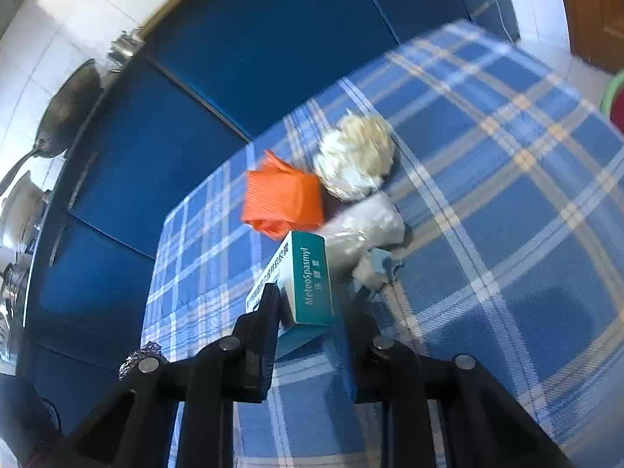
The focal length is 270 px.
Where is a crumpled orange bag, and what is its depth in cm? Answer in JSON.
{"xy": [284, 197], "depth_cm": 18.0}
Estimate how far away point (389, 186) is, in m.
0.183
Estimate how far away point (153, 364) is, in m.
0.066
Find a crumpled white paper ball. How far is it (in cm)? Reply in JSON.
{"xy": [354, 158], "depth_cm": 15.9}
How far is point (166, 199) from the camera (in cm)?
54.2
